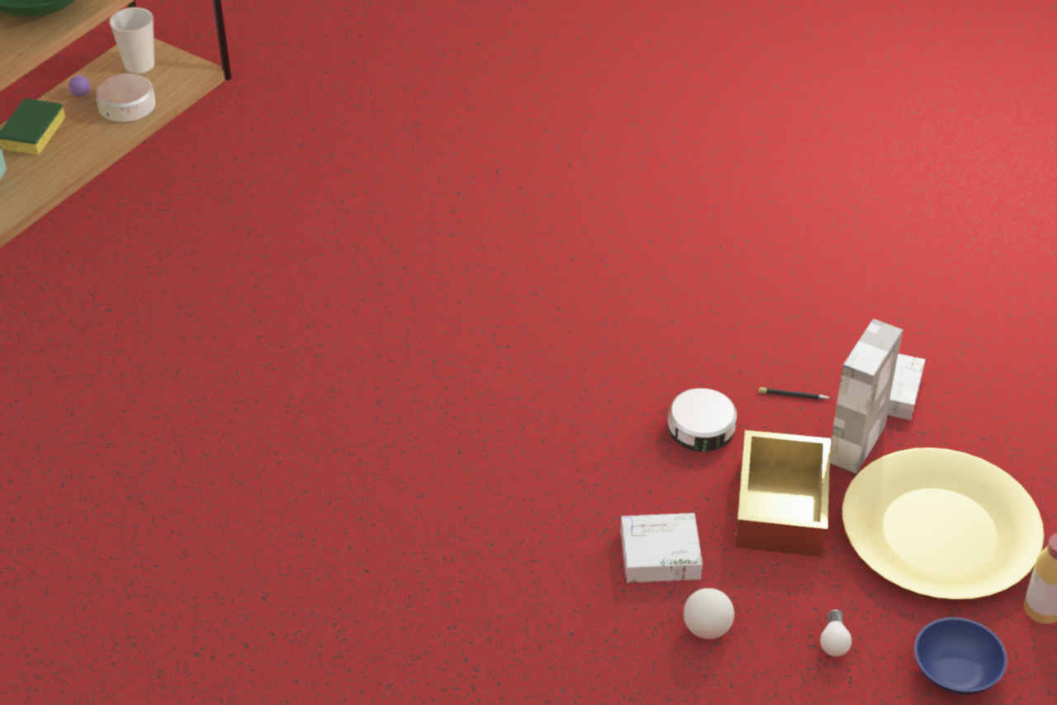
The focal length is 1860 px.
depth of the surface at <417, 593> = 2.17 meters
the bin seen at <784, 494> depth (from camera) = 2.27 meters
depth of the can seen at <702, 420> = 2.32 meters
